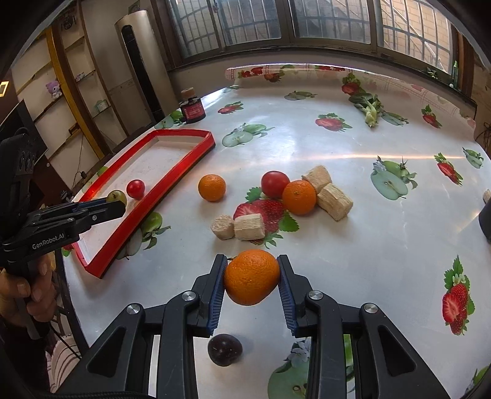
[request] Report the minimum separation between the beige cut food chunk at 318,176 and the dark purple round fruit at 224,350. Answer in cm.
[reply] 16
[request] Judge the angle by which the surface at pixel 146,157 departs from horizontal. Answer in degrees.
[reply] 1
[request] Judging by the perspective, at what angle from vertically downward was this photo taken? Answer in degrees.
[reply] 43
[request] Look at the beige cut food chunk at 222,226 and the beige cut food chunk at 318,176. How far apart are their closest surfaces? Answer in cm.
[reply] 9
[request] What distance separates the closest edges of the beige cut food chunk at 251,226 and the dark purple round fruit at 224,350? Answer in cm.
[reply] 9
